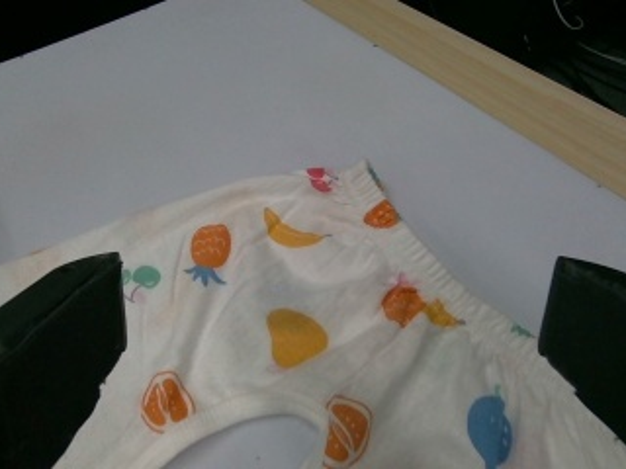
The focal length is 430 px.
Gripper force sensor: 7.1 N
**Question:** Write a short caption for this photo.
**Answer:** Fruit-print garment on a pale tabletop

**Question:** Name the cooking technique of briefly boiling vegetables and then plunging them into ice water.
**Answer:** Blanching

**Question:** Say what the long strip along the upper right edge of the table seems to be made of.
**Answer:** Pale wood

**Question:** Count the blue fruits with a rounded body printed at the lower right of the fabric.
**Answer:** There is one blue fruit there.

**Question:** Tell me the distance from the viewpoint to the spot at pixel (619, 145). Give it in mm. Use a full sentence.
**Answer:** Seen from the camera, the spot at pixel (619, 145) lies at a depth of 315 mm.

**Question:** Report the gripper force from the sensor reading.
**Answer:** 7.1 N

